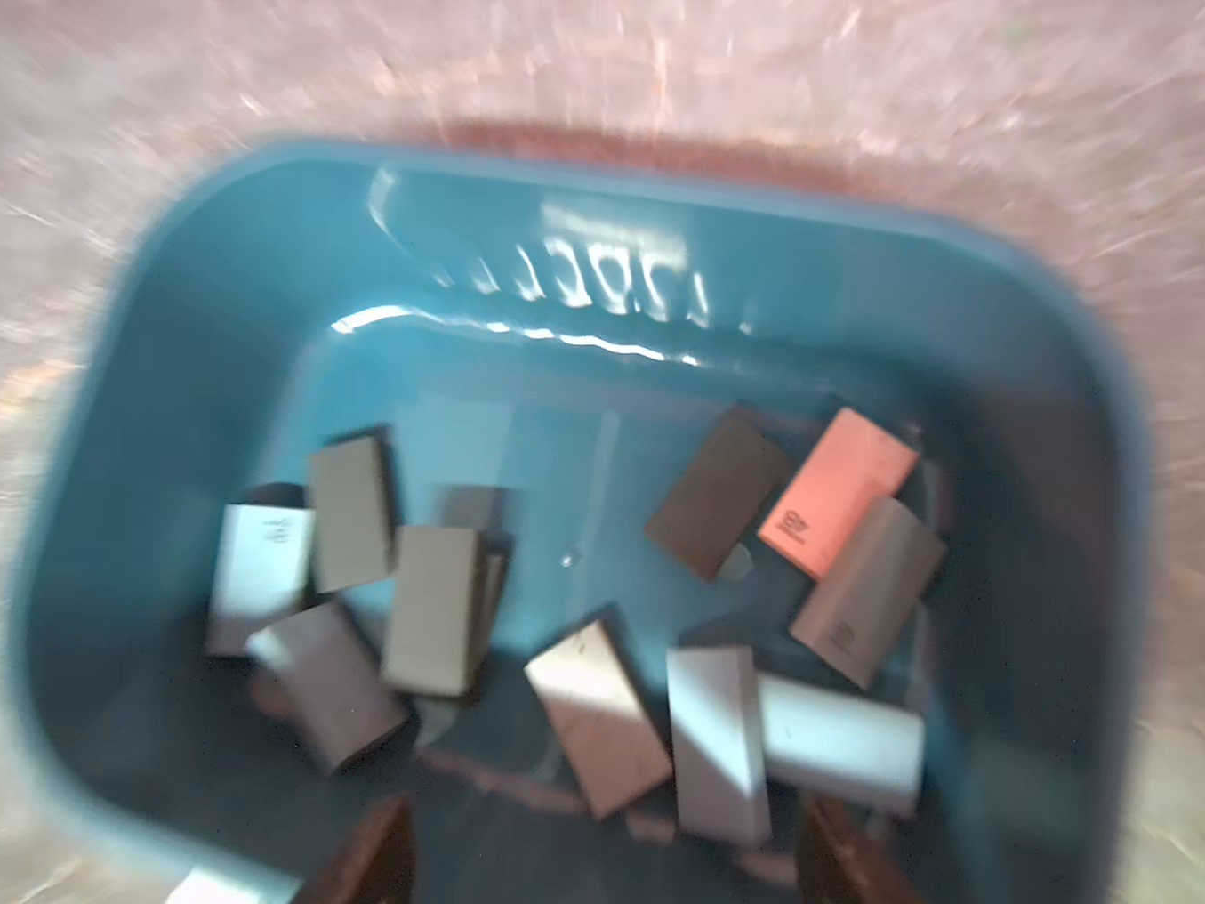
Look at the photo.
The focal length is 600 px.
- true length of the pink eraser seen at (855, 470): 45 millimetres
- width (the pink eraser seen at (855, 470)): 22 millimetres
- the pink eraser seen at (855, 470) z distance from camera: 175 millimetres
